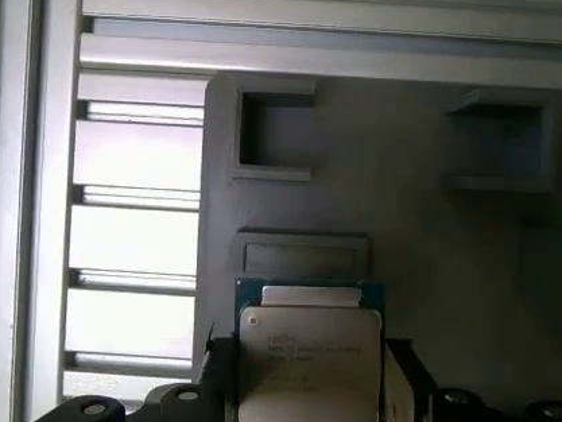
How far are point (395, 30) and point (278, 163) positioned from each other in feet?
0.270

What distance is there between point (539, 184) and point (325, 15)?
11.8cm

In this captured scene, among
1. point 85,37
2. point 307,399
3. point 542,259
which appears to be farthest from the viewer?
point 85,37

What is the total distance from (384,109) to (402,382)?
14.0 cm

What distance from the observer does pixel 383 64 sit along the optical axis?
0.243 meters

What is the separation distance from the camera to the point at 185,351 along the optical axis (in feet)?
0.827

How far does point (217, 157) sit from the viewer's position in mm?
239

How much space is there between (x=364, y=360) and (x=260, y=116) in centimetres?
12.3

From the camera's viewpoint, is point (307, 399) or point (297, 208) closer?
point (307, 399)

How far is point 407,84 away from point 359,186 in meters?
0.052

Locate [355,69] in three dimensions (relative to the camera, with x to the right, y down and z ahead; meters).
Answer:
(0.034, -0.065, 0.244)

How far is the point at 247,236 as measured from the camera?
0.763 ft

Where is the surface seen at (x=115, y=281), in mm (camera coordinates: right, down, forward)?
(-79, 33, 251)

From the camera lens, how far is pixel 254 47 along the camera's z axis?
0.797 ft

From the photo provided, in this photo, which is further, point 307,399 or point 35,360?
point 35,360

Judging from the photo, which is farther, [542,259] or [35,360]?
[35,360]

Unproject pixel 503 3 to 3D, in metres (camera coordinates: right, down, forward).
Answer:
(0.103, -0.096, 0.244)

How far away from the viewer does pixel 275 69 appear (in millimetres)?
244

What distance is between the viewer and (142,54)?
0.797 feet

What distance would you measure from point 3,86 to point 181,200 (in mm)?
98

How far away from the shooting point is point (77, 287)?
0.821 ft

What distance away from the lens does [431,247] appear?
0.244 metres

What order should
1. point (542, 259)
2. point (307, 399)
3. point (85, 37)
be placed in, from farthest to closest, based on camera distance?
point (85, 37) > point (542, 259) > point (307, 399)
